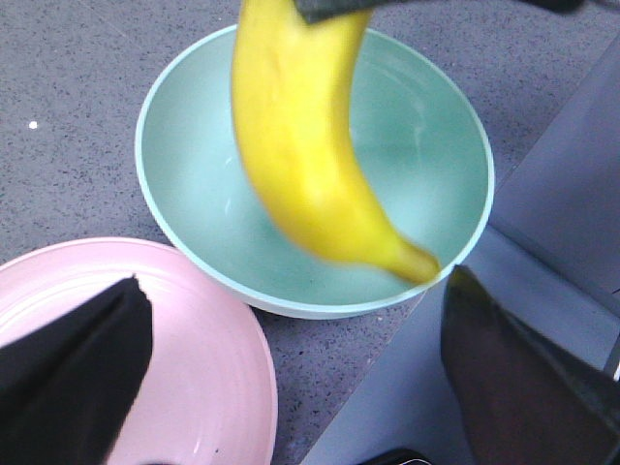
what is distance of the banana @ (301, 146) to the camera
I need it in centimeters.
15.1 centimeters

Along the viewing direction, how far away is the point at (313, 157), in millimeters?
153 millimeters

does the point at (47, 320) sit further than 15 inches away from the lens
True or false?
false

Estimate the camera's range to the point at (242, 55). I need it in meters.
0.143 meters

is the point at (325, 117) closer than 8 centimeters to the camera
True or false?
false

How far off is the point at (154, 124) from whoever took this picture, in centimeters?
25.8 centimeters

